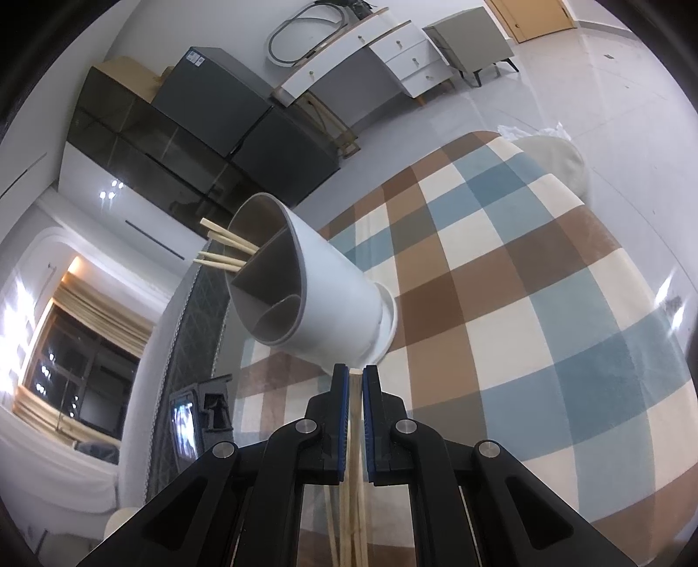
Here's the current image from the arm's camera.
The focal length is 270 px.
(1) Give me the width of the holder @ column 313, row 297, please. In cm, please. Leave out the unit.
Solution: 10.7
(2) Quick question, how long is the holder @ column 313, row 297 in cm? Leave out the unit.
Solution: 15.8
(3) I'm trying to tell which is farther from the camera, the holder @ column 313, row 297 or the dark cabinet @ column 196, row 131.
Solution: dark cabinet
